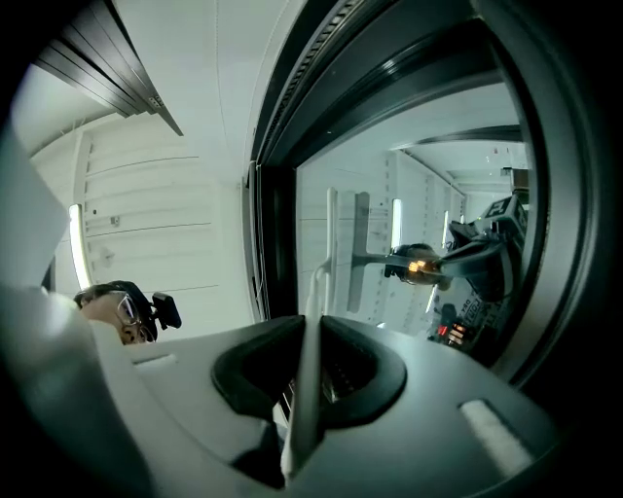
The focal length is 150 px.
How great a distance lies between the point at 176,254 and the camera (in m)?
1.210

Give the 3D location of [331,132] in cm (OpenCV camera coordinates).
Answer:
(4.1, -27.1, 30.3)

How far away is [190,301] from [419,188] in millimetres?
4487

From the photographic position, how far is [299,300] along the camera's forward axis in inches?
29.38

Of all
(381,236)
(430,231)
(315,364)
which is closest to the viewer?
(315,364)

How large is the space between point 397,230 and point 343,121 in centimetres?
220.8

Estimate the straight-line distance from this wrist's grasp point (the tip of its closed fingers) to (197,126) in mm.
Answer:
535

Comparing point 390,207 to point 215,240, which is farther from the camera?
point 390,207

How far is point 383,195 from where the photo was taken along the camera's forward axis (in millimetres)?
2322

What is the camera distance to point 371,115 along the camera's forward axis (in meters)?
0.222

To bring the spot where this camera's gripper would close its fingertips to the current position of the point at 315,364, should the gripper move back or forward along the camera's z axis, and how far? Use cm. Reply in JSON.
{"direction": "back", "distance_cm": 3.0}

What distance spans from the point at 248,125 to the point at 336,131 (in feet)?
0.787

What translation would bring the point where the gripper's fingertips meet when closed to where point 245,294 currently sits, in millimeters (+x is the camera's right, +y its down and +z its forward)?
(-780, 509, 1454)

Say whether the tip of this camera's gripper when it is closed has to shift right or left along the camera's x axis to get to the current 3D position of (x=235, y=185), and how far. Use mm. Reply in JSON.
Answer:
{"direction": "left", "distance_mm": 662}

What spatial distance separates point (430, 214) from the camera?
3300 millimetres

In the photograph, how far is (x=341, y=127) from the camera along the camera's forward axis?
0.279 m

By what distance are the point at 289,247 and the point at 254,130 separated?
47.5cm

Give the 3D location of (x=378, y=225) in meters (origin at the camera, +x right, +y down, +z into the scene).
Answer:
(1.080, -0.342, 2.374)

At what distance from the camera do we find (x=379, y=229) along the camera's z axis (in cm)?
240.2

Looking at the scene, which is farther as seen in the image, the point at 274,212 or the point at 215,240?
the point at 215,240

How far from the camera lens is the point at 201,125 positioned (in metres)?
0.281

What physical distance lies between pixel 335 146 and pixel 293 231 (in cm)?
39.2

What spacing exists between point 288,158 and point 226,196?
922mm

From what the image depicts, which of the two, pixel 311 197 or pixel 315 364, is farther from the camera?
pixel 311 197

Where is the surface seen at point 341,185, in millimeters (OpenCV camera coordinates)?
(364, -816, 1905)

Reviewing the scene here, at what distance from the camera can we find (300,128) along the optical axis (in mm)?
284

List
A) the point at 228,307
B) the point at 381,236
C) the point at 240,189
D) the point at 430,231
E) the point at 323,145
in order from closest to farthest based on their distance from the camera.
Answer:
the point at 323,145, the point at 240,189, the point at 228,307, the point at 381,236, the point at 430,231
